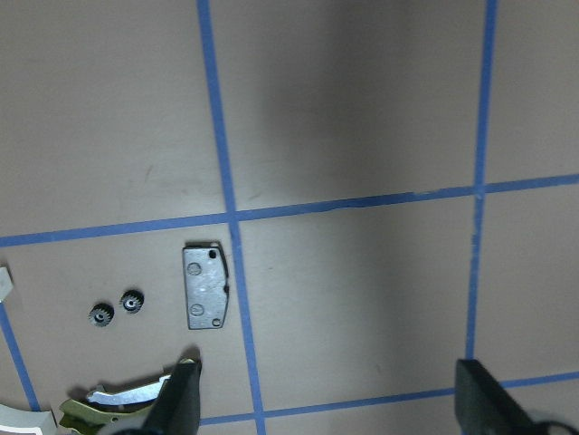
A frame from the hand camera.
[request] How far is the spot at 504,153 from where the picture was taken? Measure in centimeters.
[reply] 39.9
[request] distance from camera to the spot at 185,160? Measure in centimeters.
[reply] 38.4
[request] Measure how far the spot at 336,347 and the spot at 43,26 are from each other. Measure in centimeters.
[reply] 40.7
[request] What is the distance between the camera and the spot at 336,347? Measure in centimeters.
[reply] 45.7
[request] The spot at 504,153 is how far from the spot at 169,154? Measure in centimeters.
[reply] 31.4
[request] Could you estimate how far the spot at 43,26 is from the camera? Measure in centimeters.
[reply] 34.2
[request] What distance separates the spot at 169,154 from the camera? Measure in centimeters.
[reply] 38.2
